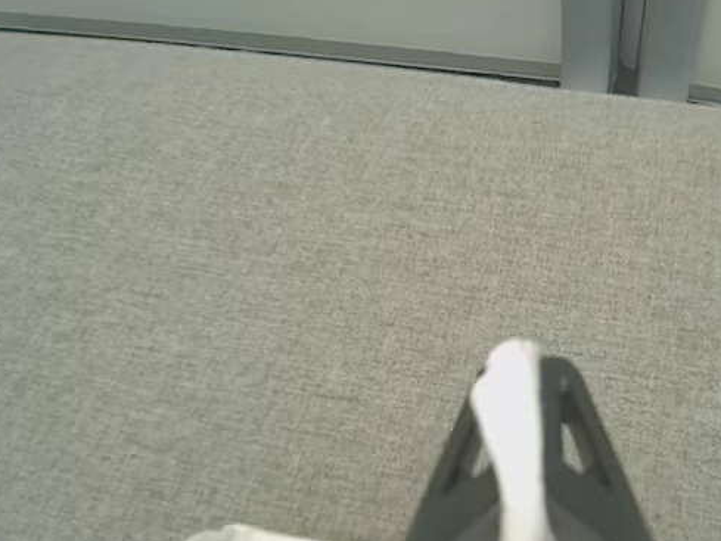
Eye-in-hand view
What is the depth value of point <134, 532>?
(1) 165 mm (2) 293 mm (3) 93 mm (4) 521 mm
(1)

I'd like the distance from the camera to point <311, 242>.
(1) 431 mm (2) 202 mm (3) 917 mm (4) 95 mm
(2)

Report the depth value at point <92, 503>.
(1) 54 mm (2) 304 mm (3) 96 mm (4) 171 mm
(4)

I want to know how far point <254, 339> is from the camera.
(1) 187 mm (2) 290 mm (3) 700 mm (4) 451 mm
(1)

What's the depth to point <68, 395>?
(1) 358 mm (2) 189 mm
(2)

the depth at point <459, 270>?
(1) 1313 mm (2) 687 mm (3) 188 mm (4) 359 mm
(3)

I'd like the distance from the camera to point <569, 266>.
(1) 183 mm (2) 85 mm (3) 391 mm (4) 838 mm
(1)

